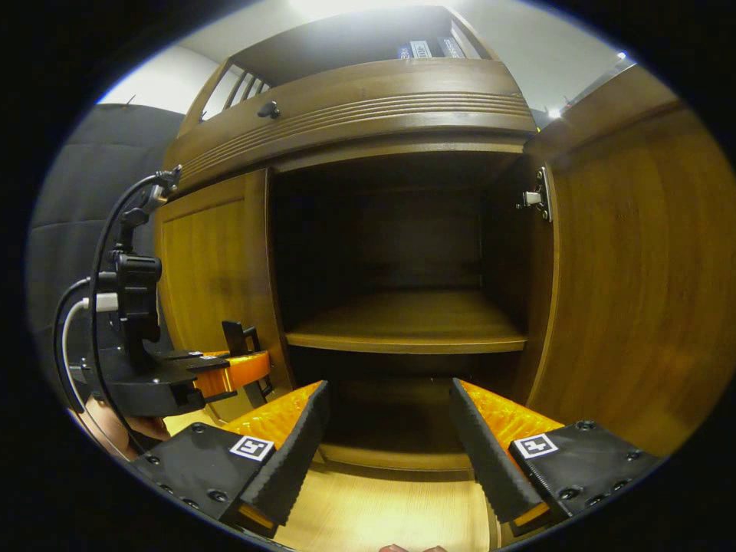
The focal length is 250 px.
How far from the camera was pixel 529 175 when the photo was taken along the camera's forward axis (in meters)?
0.182

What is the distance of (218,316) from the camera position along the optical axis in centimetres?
27.4

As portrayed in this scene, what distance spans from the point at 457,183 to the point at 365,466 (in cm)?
66.1

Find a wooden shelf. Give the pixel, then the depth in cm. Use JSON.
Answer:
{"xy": [412, 322], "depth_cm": 31.0}

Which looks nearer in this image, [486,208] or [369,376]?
[486,208]

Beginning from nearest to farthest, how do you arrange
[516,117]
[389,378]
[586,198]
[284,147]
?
1. [586,198]
2. [516,117]
3. [284,147]
4. [389,378]

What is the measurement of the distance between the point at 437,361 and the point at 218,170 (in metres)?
0.661

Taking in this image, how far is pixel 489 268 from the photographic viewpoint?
43.6cm

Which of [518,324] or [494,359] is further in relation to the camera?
[494,359]

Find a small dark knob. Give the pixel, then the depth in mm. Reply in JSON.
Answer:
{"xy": [268, 110], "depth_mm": 201}

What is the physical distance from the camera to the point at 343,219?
0.585m

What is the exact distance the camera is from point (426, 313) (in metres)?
0.345

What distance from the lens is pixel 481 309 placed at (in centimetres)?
33.8

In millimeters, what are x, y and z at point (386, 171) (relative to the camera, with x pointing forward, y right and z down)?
(301, 23, -159)

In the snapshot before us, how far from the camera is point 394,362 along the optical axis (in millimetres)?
629

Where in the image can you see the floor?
(388,510)

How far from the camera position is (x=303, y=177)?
0.279 meters

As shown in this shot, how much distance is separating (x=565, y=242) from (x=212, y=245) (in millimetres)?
361

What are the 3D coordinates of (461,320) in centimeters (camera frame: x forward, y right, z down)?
(29.6, 12.0, 6.6)

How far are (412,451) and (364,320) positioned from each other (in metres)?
0.315
